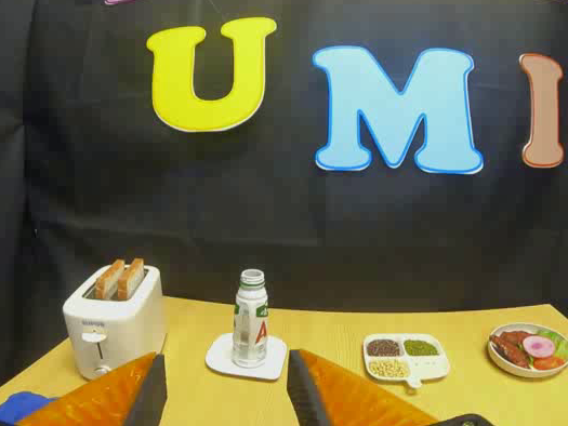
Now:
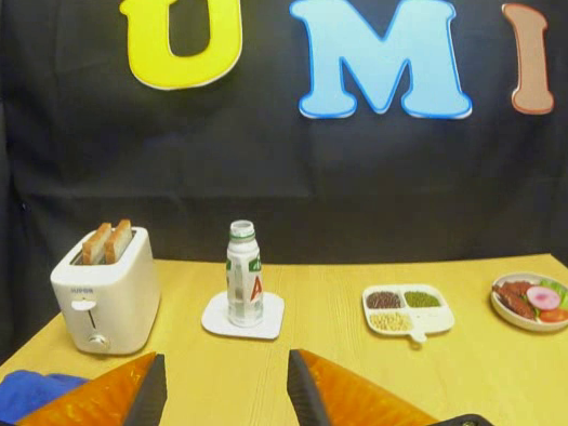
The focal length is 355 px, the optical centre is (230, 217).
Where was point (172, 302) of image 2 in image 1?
[178, 339]
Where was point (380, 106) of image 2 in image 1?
[393, 161]
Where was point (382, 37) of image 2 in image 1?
[400, 90]
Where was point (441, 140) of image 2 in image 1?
[451, 194]
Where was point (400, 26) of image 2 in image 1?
[419, 79]
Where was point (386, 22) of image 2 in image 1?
[405, 74]
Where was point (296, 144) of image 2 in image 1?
[310, 194]
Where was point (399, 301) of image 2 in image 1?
[399, 349]
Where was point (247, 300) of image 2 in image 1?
[251, 342]
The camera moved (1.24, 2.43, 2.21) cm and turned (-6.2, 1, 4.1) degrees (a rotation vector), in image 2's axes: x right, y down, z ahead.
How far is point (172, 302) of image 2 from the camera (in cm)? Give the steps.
Match in image 1: (178, 339)
Lens distortion: too large to triangulate
Depth ≈ 69.3 cm
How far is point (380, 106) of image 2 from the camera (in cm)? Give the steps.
Match in image 1: (393, 161)
Lens distortion: too large to triangulate
Depth ≈ 68.1 cm
